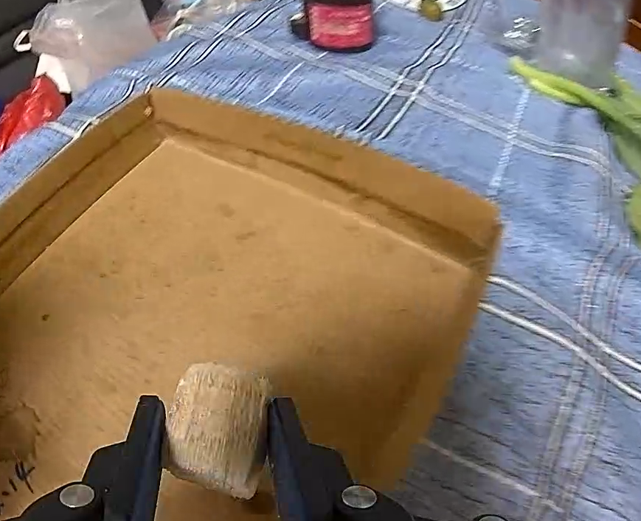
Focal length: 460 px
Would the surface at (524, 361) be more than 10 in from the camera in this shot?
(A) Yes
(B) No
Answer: (B) No
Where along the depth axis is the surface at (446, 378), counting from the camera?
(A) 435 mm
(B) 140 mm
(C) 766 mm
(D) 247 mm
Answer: (B) 140 mm
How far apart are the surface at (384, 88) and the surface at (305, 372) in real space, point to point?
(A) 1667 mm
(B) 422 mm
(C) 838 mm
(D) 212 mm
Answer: (D) 212 mm
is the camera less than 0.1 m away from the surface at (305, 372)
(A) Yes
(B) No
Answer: (B) No
